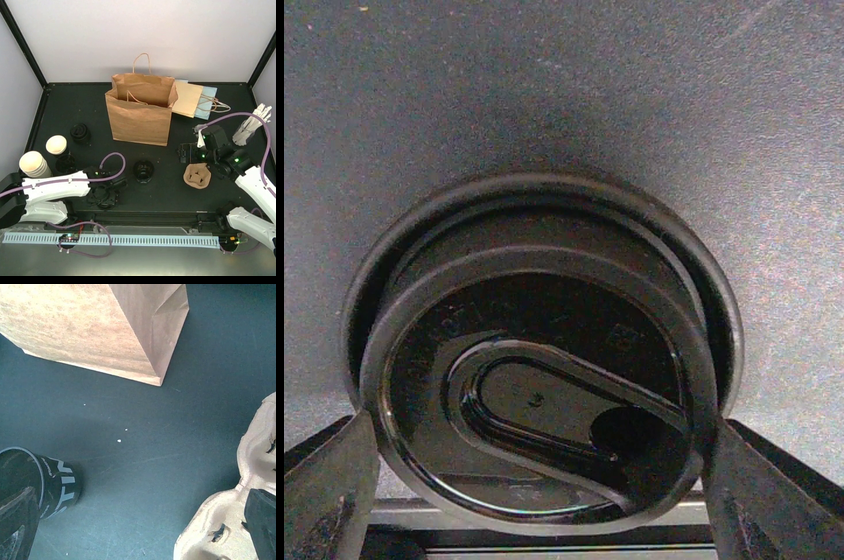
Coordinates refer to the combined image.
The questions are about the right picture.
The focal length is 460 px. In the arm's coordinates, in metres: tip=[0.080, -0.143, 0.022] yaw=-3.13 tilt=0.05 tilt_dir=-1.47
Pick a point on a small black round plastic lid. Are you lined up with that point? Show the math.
Small black round plastic lid: pixel (536, 396)
Where the gripper would land: (540, 434)
Error right in the image ≈ -0.001 m
Error up in the image ≈ 0.010 m
Image right, in the arm's axes = (cos(yaw), sin(yaw)) = (cos(-3.13), sin(-3.13)) = (-1.000, -0.012)
Image up, in the arm's axes = (-sin(yaw), cos(yaw)) = (0.012, -1.000)
Move = error right × image right + error up × image up = -0.001 × (-1.000, -0.012) + 0.010 × (0.012, -1.000) = (0.001, -0.010) m
Goal = tip + move = (0.080, -0.143) + (0.001, -0.010) = (0.081, -0.153) m
Length of the move = √(0.001² + (-0.010)²) = 0.010 m
Lined up (within 0.02 m)? 0.010 < 0.02, so yes
